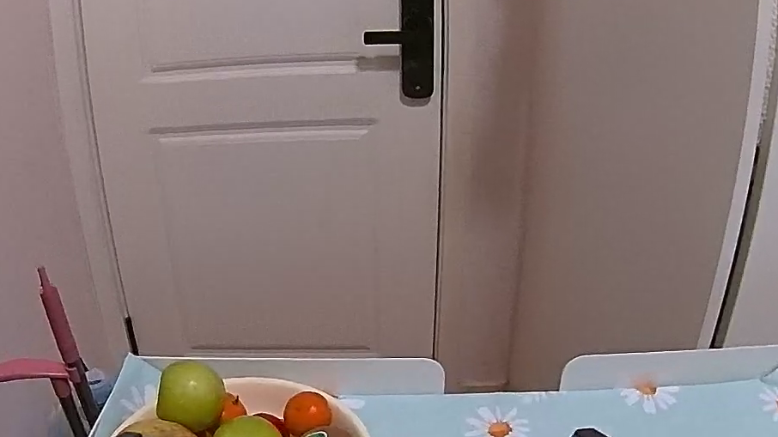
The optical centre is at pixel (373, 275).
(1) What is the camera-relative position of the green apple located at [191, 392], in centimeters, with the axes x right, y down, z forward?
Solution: (-11.7, 7.1, 43.6)
